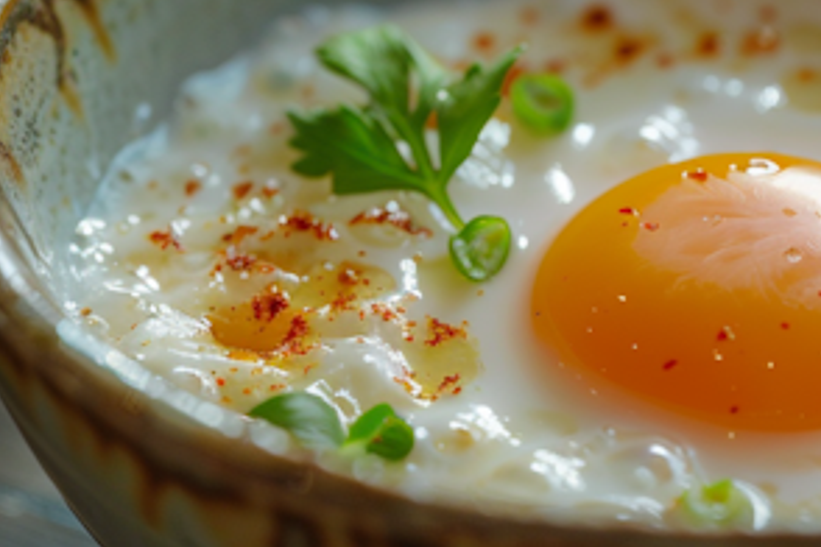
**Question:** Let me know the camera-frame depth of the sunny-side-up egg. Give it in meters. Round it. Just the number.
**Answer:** 0.22

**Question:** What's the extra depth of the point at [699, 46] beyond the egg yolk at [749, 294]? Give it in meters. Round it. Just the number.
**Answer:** 0.04

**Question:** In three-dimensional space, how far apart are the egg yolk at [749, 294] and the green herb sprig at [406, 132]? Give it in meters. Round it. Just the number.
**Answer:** 0.04

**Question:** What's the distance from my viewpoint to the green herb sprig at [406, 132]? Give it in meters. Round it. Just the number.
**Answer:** 0.24

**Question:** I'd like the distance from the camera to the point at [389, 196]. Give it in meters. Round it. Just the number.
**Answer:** 0.24

